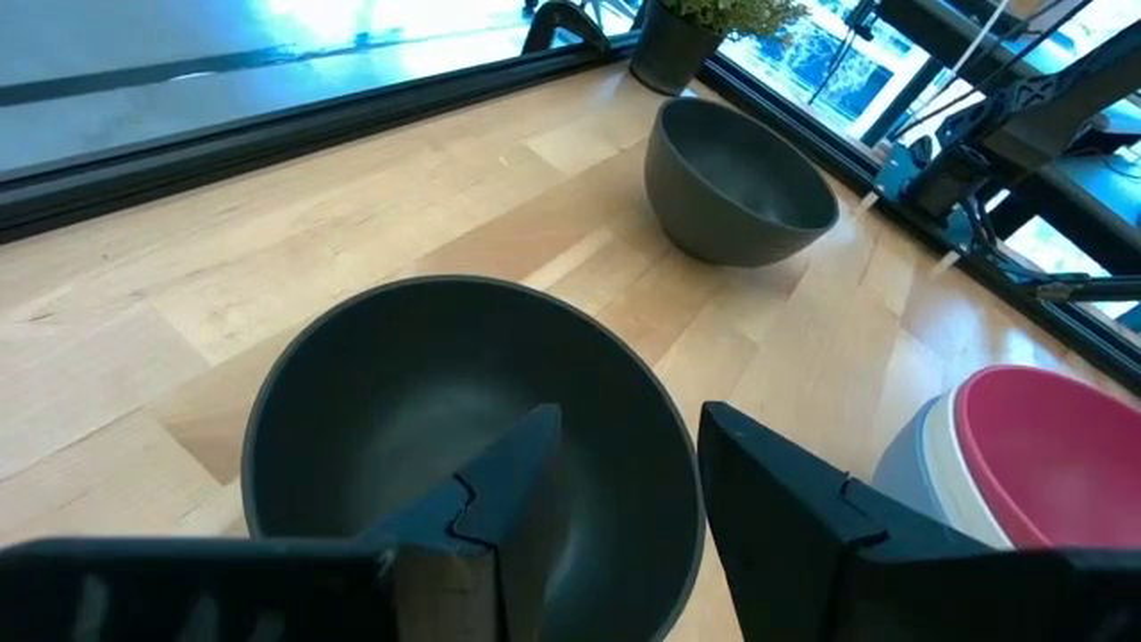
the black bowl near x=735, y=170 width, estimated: 0.13 meters
